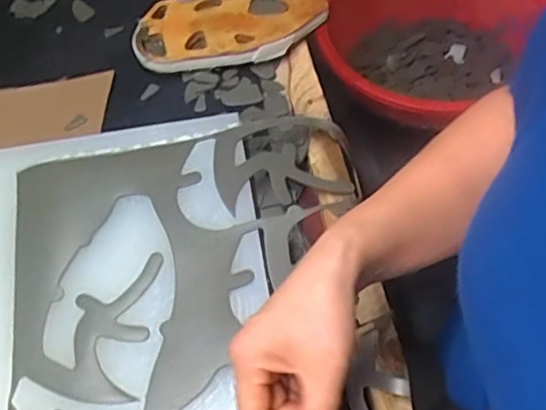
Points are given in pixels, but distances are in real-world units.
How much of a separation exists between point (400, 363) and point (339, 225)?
14.9cm

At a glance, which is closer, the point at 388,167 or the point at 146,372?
the point at 146,372

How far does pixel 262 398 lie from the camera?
364 mm

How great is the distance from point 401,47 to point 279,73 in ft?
1.635

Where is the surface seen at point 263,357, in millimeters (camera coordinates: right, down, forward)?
(-6, 89, 356)

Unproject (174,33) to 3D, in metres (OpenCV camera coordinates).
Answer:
(-0.109, -0.189, 0.670)

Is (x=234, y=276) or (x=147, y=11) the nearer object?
(x=234, y=276)

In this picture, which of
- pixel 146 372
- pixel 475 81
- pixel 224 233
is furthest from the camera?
pixel 475 81

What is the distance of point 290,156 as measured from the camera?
0.564 m

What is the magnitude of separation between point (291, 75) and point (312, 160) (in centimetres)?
13.1

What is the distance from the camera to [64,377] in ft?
1.466

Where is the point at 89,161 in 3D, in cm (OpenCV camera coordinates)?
(-16.7, -4.0, 55.3)

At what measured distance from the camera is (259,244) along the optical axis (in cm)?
50.7

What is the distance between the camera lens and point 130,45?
0.689 meters

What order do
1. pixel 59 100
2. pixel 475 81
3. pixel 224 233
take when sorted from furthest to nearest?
pixel 475 81 > pixel 59 100 > pixel 224 233

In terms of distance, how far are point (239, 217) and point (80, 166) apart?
0.156m

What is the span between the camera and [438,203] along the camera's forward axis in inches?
15.44

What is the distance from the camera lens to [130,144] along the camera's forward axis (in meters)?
0.566

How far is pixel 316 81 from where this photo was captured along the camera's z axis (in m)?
0.649

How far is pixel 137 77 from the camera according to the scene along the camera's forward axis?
0.664m

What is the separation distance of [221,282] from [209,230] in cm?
5.1

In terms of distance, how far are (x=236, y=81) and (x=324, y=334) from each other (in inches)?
14.93

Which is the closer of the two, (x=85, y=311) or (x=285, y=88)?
(x=85, y=311)
